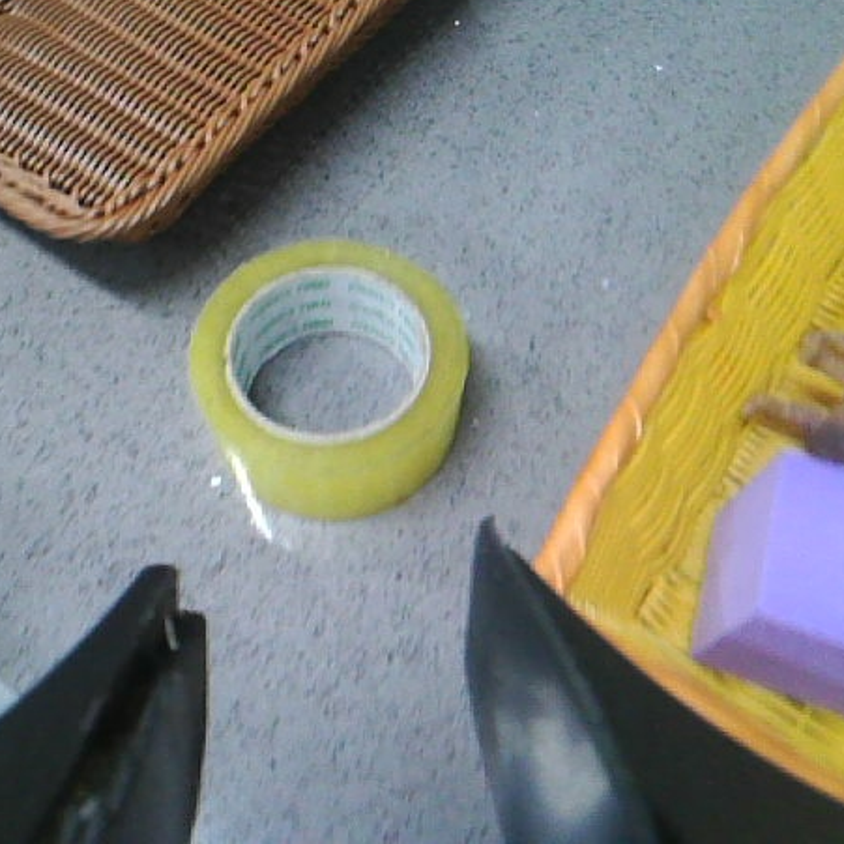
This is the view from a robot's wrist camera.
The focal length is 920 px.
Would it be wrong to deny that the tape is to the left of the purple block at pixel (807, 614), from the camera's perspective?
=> yes
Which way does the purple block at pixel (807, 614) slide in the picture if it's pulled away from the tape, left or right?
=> right
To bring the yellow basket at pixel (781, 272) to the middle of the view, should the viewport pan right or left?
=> right
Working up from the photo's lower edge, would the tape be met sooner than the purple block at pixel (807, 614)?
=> no
